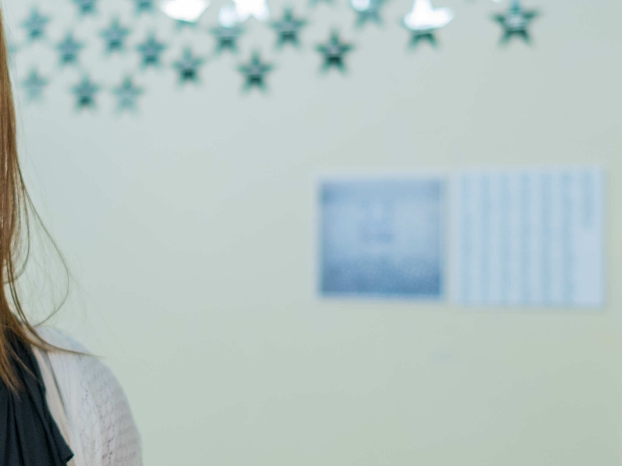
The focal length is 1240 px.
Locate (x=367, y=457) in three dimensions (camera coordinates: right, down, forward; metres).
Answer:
(0.14, 0.55, 3.10)

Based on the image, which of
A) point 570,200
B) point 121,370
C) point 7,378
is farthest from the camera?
point 121,370

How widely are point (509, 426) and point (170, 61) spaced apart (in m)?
1.31

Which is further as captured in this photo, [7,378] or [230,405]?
[230,405]

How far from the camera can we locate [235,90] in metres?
3.28

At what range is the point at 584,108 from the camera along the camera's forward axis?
288cm

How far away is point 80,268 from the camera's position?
350 cm

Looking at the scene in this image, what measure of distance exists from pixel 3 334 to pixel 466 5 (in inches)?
80.0

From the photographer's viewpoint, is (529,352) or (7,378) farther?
(529,352)

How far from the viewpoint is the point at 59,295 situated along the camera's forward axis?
135 inches

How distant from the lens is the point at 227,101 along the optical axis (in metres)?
3.29

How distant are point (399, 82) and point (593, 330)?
29.7 inches

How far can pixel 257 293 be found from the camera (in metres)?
3.27

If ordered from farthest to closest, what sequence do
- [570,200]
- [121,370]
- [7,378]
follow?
[121,370] → [570,200] → [7,378]

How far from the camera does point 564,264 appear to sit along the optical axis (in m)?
2.89

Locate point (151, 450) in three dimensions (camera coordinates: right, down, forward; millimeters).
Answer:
(-438, 597, 3387)

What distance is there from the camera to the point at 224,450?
3.29 meters

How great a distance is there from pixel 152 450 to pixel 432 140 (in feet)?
3.77

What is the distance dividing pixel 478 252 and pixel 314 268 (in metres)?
0.44

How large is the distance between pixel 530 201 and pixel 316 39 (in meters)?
0.69

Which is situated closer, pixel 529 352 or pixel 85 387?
pixel 85 387

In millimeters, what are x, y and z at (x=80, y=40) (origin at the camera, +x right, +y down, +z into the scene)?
(-652, -545, 3455)

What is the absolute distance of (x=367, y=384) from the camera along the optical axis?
311 centimetres
